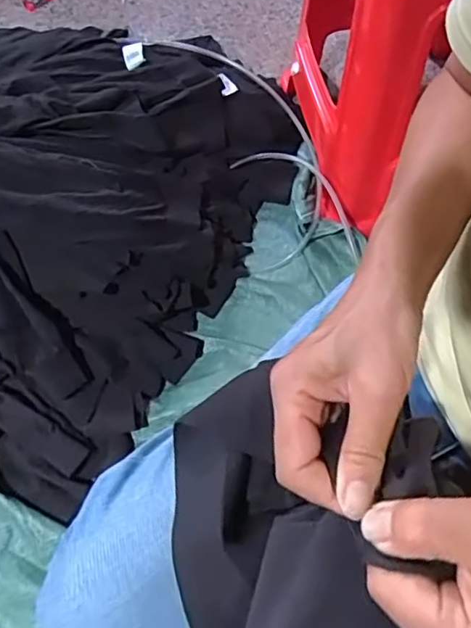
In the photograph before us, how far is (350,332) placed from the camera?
29.1 centimetres

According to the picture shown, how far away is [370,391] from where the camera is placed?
0.922 feet

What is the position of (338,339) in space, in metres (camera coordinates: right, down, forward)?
(0.054, 0.011, 0.292)

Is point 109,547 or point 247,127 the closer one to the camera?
point 109,547

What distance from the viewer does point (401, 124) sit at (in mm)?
745

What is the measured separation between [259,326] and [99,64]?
0.507 meters

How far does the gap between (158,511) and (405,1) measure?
1.876 feet

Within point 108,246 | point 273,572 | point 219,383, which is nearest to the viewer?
point 273,572

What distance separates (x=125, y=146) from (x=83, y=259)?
0.177m

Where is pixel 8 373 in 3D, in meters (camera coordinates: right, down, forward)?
(-0.281, 0.062, 0.808)

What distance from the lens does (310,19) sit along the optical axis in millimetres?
918

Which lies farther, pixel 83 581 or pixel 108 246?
pixel 108 246

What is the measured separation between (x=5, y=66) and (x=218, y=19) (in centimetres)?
47.0

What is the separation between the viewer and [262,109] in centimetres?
93.5

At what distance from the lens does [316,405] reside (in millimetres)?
299

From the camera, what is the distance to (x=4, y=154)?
745 millimetres

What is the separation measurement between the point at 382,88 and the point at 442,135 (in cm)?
40.8

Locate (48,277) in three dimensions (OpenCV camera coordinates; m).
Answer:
(-0.228, -0.055, 0.763)

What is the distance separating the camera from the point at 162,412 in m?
0.842

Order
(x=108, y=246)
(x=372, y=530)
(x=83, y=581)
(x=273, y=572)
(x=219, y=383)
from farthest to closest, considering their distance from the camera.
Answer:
(x=219, y=383) → (x=108, y=246) → (x=83, y=581) → (x=273, y=572) → (x=372, y=530)

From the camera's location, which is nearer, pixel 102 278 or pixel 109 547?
pixel 109 547

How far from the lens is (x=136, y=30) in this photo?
114.2 cm

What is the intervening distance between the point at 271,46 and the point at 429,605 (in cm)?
111.3
